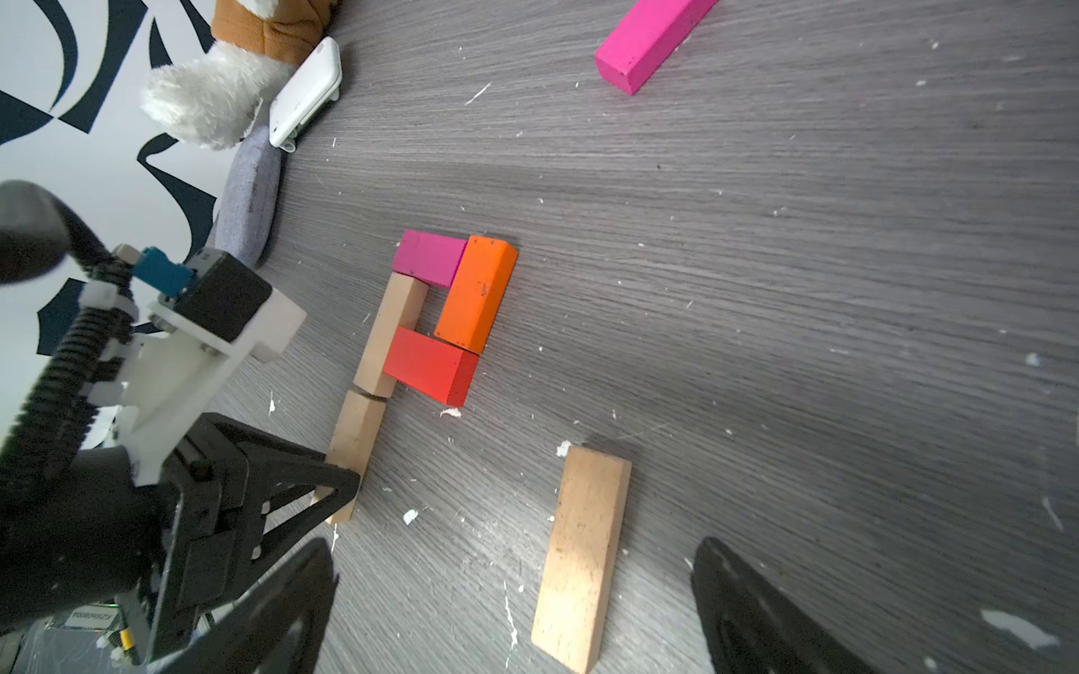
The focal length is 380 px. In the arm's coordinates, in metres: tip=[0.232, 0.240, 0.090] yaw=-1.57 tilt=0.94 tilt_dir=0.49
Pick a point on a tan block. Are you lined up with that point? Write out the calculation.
Tan block: pixel (582, 549)
Where the gripper would land if lowered vertically: (611, 529)
Gap right in the picture ≈ -0.013 m
Gap up in the picture ≈ -0.007 m
Picture right, in the arm's axes = (cos(yaw), sin(yaw)) = (cos(-1.57), sin(-1.57)) = (0.001, -1.000)
Picture up, in the arm's axes = (-sin(yaw), cos(yaw)) = (1.000, 0.001)
Move = gap right * picture right + gap up * picture up = -0.013 * (0.001, -1.000) + (-0.007) * (1.000, 0.001) = (-0.007, 0.013) m
New position = tip + move = (0.232, 0.240) + (-0.007, 0.013) = (0.225, 0.253) m
Length of the move = sqrt((-0.007)^2 + 0.013^2) = 0.015 m
Lined up (within 0.02 m)? 0.015 < 0.02, so yes
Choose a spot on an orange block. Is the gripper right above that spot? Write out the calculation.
Orange block: pixel (489, 258)
Where the gripper would land if lowered vertically: (611, 529)
Gap right in the picture ≈ -0.060 m
Gap up in the picture ≈ 0.126 m
Picture right, in the arm's axes = (cos(yaw), sin(yaw)) = (cos(-1.57), sin(-1.57)) = (0.001, -1.000)
Picture up, in the arm's axes = (-sin(yaw), cos(yaw)) = (1.000, 0.001)
Move = gap right * picture right + gap up * picture up = -0.060 * (0.001, -1.000) + 0.126 * (1.000, 0.001) = (0.126, 0.060) m
New position = tip + move = (0.232, 0.240) + (0.126, 0.060) = (0.358, 0.300) m
Length of the move = sqrt(0.126^2 + 0.060^2) = 0.140 m
Lined up (within 0.02 m)? 0.140 >= 0.02, so no
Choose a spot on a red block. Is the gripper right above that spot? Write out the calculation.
Red block: pixel (429, 363)
Where the gripper would land if lowered vertically: (611, 529)
Gap right in the picture ≈ -0.102 m
Gap up in the picture ≈ 0.075 m
Picture right, in the arm's axes = (cos(yaw), sin(yaw)) = (cos(-1.57), sin(-1.57)) = (0.001, -1.000)
Picture up, in the arm's axes = (-sin(yaw), cos(yaw)) = (1.000, 0.001)
Move = gap right * picture right + gap up * picture up = -0.102 * (0.001, -1.000) + 0.075 * (1.000, 0.001) = (0.075, 0.102) m
New position = tip + move = (0.232, 0.240) + (0.075, 0.102) = (0.307, 0.342) m
Length of the move = sqrt(0.075^2 + 0.102^2) = 0.127 m
Lined up (within 0.02 m)? 0.127 >= 0.02, so no
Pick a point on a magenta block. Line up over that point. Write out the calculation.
Magenta block: pixel (429, 254)
Where the gripper would land if lowered vertically: (611, 529)
Gap right in the picture ≈ -0.108 m
Gap up in the picture ≈ 0.142 m
Picture right, in the arm's axes = (cos(yaw), sin(yaw)) = (cos(-1.57), sin(-1.57)) = (0.001, -1.000)
Picture up, in the arm's axes = (-sin(yaw), cos(yaw)) = (1.000, 0.001)
Move = gap right * picture right + gap up * picture up = -0.108 * (0.001, -1.000) + 0.142 * (1.000, 0.001) = (0.142, 0.108) m
New position = tip + move = (0.232, 0.240) + (0.142, 0.108) = (0.374, 0.348) m
Length of the move = sqrt(0.142^2 + 0.108^2) = 0.178 m
Lined up already (within 0.02 m)? 0.178 >= 0.02, so no
